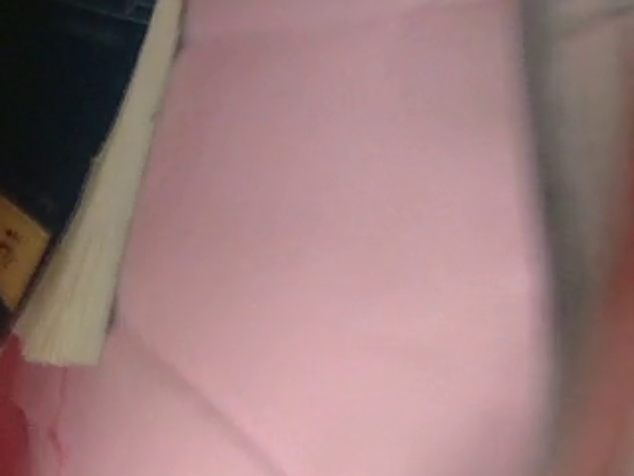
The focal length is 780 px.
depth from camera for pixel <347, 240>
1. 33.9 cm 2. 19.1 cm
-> 2.
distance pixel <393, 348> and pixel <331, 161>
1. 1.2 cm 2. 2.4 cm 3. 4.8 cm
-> 3.
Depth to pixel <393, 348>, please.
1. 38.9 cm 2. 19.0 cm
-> 2.
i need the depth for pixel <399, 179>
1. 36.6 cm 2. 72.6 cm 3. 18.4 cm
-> 3.
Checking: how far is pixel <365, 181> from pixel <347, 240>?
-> 1.5 cm
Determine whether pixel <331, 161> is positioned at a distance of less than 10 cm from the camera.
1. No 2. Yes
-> 1.
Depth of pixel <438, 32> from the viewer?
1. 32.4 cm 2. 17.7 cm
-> 2.
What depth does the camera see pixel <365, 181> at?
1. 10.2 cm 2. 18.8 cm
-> 2.
